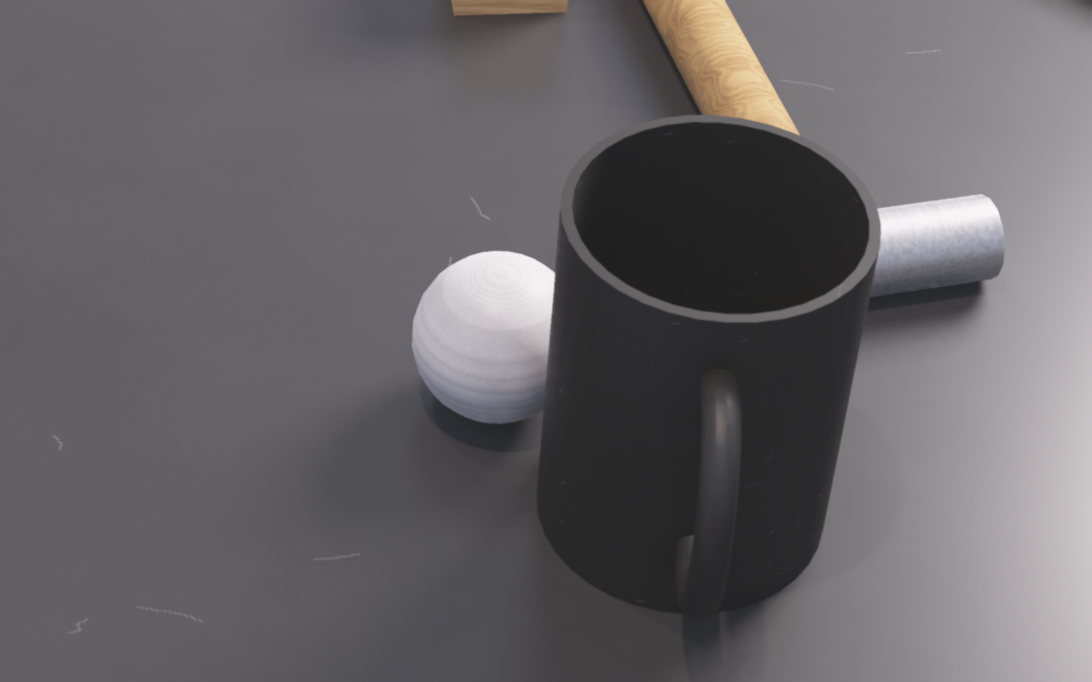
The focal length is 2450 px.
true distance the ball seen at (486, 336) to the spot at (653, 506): 76 millimetres
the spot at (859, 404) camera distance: 733 millimetres
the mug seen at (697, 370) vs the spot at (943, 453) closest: The mug seen at (697, 370)
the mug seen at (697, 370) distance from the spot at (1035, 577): 140 millimetres
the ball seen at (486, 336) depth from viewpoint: 684 millimetres
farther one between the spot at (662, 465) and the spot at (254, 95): The spot at (254, 95)
